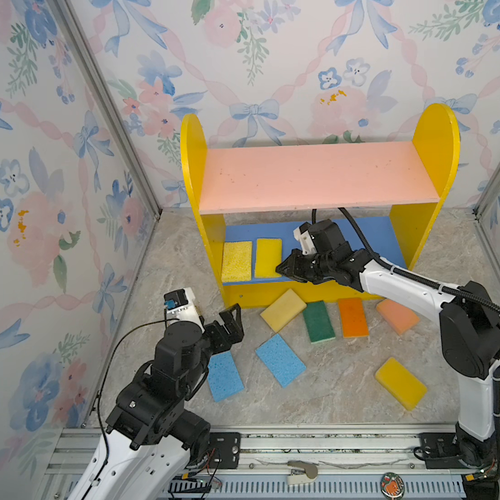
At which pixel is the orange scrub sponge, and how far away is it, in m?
(353, 313), 0.962 m
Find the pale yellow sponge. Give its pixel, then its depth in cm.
(288, 306), 96.1 cm
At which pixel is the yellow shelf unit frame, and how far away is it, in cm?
(414, 222), 75.2 cm
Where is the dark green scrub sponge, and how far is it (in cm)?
(316, 316), 94.6 cm
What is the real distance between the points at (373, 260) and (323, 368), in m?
0.366
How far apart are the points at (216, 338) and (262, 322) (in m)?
0.320
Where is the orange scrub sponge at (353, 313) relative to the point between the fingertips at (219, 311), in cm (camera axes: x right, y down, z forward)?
32.6, 5.0, 22.9
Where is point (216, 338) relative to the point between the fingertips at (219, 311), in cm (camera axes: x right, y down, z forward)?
1.8, 2.9, -10.1
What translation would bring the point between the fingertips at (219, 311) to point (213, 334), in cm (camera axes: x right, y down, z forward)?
1.3, 2.1, -10.4
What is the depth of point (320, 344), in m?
0.913
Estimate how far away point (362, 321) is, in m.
0.943
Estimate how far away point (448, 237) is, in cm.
116.2
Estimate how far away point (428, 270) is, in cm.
107.5
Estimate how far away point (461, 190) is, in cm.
121.0
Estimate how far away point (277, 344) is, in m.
0.903
